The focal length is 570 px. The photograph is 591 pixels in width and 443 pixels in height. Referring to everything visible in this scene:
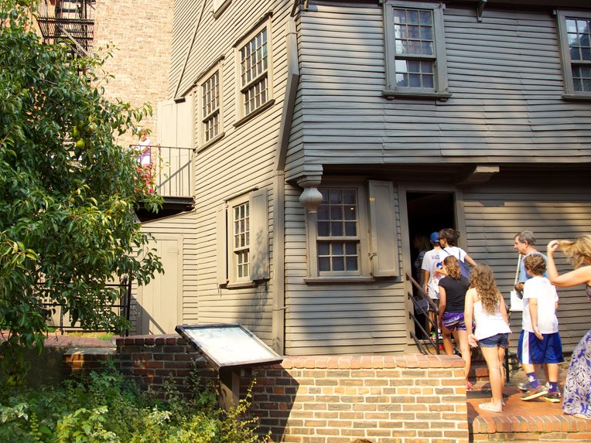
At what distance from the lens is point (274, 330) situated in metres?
9.03

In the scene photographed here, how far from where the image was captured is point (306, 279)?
29.4 feet

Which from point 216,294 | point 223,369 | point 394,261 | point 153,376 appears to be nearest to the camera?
point 223,369

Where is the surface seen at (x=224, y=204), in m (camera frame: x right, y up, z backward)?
(-1.41, 0.34, -11.28)

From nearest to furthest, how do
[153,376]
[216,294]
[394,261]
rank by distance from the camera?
[153,376], [394,261], [216,294]

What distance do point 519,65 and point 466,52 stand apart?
99 cm

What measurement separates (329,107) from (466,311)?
153 inches

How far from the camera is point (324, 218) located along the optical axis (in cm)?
934

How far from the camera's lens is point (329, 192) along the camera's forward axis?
9393 mm

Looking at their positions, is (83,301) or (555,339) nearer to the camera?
(83,301)

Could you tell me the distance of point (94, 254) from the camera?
18.0 ft

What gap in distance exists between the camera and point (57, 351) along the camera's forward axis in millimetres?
6757

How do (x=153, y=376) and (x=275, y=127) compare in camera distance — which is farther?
(x=275, y=127)

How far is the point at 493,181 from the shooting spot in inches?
392

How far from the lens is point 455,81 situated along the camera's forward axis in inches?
378

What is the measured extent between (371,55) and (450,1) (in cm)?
177

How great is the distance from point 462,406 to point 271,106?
5.84 metres

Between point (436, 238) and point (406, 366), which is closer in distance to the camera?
point (406, 366)

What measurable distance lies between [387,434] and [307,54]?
583 centimetres

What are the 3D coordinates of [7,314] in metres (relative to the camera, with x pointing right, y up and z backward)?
(-2.61, -0.84, -5.01)

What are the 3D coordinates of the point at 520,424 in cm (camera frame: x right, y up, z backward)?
(234, -211, -609)

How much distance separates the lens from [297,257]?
911 centimetres

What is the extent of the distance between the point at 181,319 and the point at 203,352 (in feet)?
24.0
